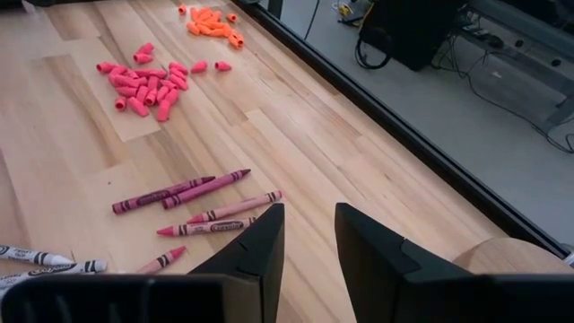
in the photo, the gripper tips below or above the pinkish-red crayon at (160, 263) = above
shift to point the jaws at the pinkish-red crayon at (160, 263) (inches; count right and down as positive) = -4, 4
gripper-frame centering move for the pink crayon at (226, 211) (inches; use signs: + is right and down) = -3, 3
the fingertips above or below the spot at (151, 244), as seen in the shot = above
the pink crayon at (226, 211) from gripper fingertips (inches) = 7
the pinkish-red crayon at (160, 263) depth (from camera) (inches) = 9
